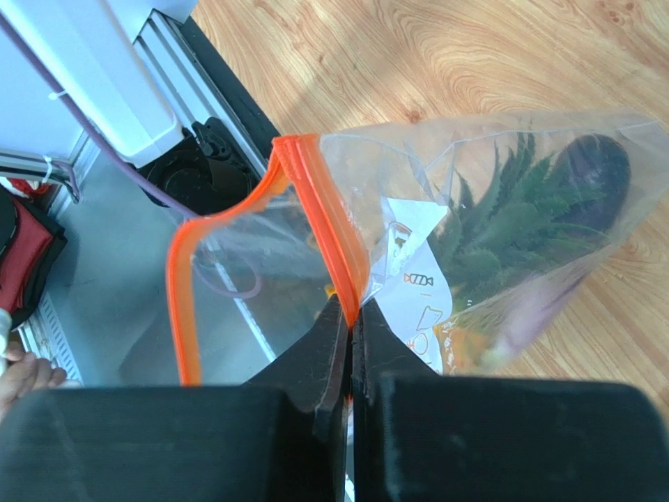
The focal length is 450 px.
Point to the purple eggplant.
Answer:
[596, 172]

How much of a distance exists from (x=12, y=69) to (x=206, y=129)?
28.7cm

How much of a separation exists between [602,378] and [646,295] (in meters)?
0.067

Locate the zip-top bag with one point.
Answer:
(412, 178)

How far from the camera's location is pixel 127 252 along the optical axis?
0.641 metres

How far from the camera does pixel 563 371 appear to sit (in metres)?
0.335

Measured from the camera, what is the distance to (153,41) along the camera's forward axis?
2.026 ft

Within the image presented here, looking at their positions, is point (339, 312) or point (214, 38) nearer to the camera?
point (339, 312)

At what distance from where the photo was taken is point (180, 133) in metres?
0.378

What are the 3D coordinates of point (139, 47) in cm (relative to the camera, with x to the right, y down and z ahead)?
(-27.4, -28.6, 63.5)

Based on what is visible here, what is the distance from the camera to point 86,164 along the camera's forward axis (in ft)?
2.305

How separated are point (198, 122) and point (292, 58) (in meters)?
0.132

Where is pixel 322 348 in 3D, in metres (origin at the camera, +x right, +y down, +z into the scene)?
(-0.002, 0.020, 0.094)

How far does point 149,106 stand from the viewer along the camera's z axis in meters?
0.346

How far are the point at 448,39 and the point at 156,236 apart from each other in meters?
0.434

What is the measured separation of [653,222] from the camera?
304mm

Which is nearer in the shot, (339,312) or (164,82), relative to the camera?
(339,312)

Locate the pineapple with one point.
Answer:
(496,229)

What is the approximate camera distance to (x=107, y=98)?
0.323 meters

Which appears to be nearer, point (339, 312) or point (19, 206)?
point (339, 312)
